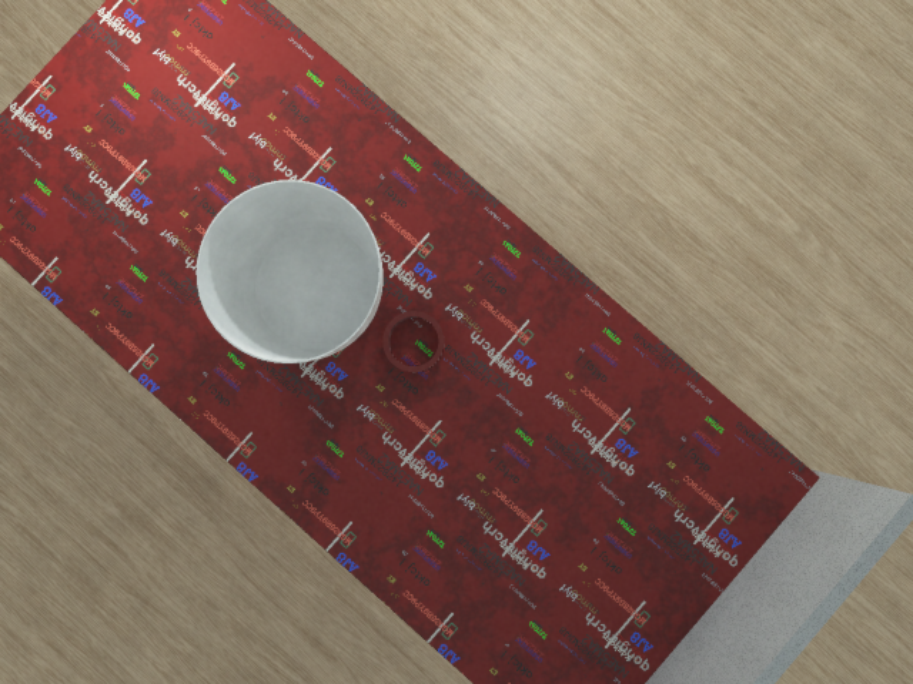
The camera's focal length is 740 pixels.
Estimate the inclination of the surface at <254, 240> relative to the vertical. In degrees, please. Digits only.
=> 10
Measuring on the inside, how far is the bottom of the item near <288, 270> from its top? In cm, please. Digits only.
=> 18.0
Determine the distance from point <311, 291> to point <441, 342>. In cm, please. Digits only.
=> 21.8
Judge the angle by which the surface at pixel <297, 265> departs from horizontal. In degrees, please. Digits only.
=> 0
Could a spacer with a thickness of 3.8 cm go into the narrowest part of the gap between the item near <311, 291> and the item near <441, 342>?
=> nope
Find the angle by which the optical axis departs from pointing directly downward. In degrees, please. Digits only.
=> 3
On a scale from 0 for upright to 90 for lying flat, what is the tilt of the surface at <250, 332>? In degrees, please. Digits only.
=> 9
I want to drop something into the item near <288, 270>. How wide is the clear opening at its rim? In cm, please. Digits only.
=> 23.7
